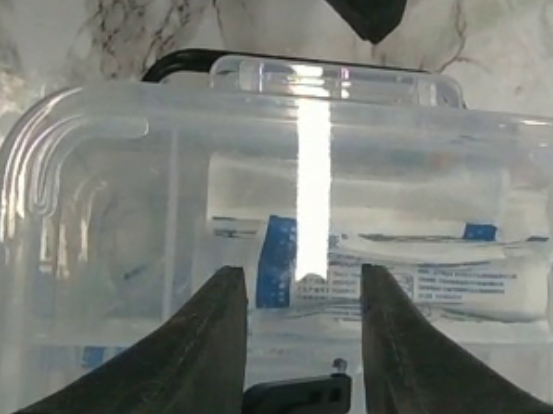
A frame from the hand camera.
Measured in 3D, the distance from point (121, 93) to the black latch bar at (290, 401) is 8 cm.
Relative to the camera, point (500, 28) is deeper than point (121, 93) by 16 cm.
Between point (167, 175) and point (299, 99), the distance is 4 cm.
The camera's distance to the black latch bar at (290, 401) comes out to 17 cm.
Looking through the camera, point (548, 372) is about 19 cm away.
